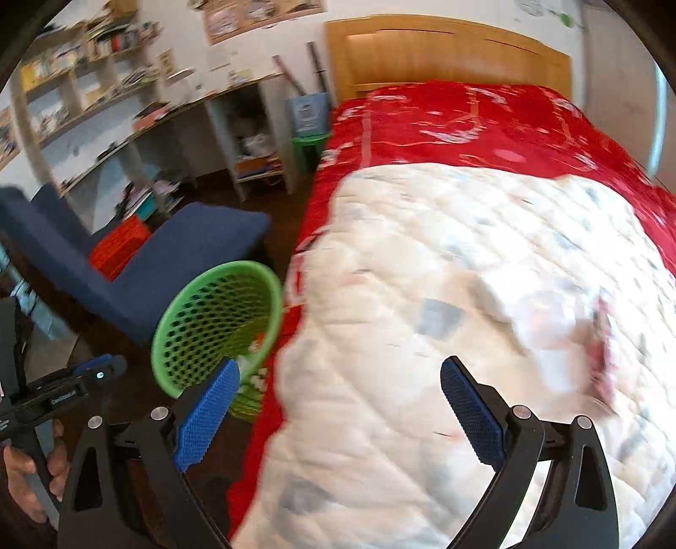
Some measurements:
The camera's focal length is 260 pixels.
(1) For this image, determine the depth of the bin at x=211, y=321.
Solution: roughly 51.4 cm
(2) Determine the distance from the bin at x=211, y=321 to the white quilt at x=423, y=275.
Solution: roughly 44.9 cm
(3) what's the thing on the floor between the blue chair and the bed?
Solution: it's a green plastic basket with lots of holes in its sides.
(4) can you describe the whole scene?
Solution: it's a bedroom with a wooden-headboard bed that has a red patterned cover and a white quilt with a few whitish and pink items on it. to the left there's a dark blue chair with a red cushion-like thing on it, a green basket, and a desk and shelves full of odds and ends along the wall. black gripper jaws with blue pads show at the bottom, and a hand is holding a similar-looking device at the left edge.
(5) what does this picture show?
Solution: a bedroom with a bed covered in red and white bedding, seen from behind a gripper with blue pads.
(6) I'd like the distance from the camera to the white quilt at x=423, y=275.
Solution: roughly 25.7 cm
